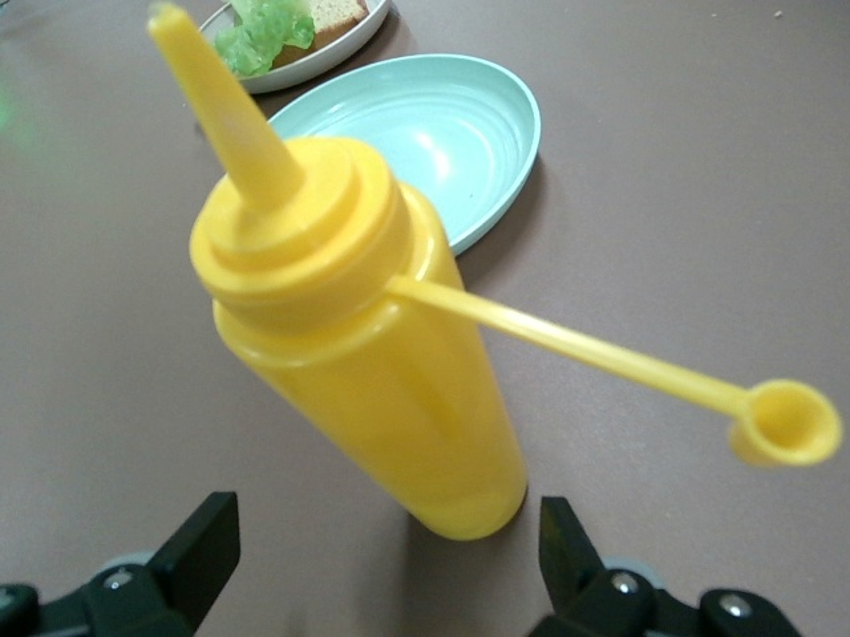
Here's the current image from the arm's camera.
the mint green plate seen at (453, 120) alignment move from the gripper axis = right: 0.029 m; up: 0.169 m
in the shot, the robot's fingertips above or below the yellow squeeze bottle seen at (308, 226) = below
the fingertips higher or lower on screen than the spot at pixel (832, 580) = higher
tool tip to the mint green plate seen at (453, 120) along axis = 0.188 m
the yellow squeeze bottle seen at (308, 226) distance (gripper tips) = 0.114 m
